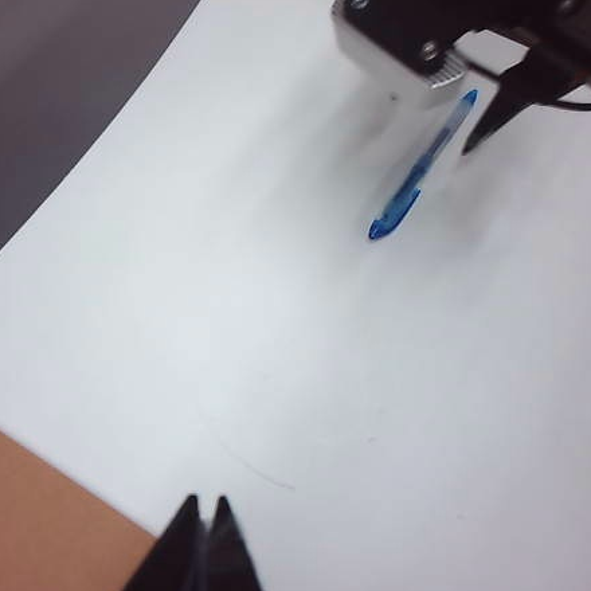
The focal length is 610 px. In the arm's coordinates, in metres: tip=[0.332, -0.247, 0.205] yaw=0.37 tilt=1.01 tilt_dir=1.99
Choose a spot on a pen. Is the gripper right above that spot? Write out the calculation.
Pen: at (400, 203)
Spot straight below the gripper: (280, 586)
Gap right in the image ≈ 0.080 m
Gap up in the image ≈ 0.232 m
Image right, in the arm's axes = (cos(yaw), sin(yaw)) = (cos(0.37), sin(0.37)) = (0.932, 0.362)
Image up, in the arm's axes = (-sin(yaw), cos(yaw)) = (-0.362, 0.932)
Move = gap right * image right + gap up * image up = 0.080 * (0.932, 0.362) + 0.232 * (-0.362, 0.932) = (-0.009, 0.245) m
Goal = tip + move = (0.332, -0.247) + (-0.009, 0.245) = (0.323, -0.002) m
Distance to move = sqrt((-0.009)^2 + 0.245^2) = 0.245 m
Lined up (within 0.02 m)? 0.245 >= 0.02, so no
